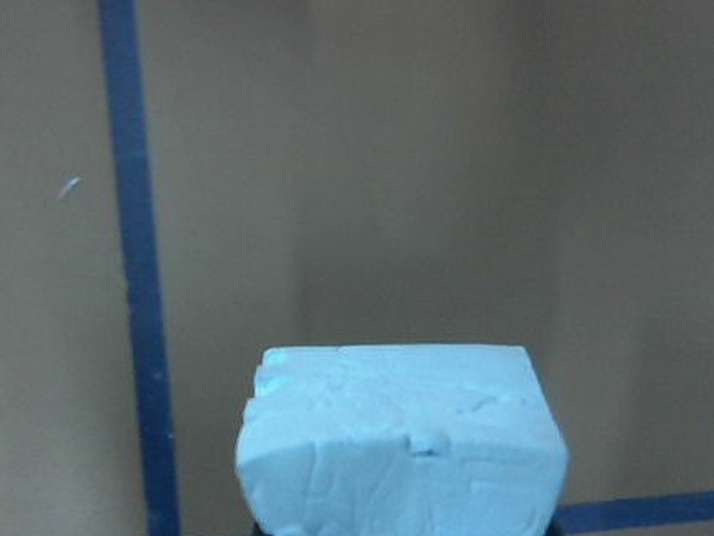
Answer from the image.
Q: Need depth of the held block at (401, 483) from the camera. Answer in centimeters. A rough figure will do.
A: 14 cm.
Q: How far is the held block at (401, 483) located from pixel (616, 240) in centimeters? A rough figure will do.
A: 13 cm.
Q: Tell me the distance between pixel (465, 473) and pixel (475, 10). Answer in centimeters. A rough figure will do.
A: 14 cm.
